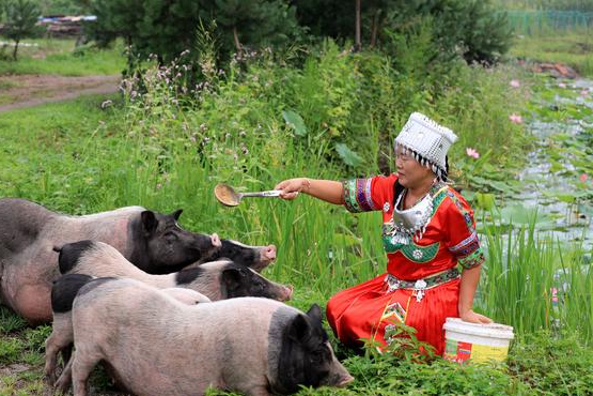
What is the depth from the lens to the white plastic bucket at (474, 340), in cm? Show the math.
Edges: (443, 328), (514, 337)
Real size parallel to the image plane ~ 38.1 cm
Size in the image = sqrt((514 - 443)**2 + (337 - 328)**2) = 72 px
Focal length ~ 950 px
Distance from the camera = focal length * real size / size in the image = 950 * 38.1 / 72 = 502.7 cm
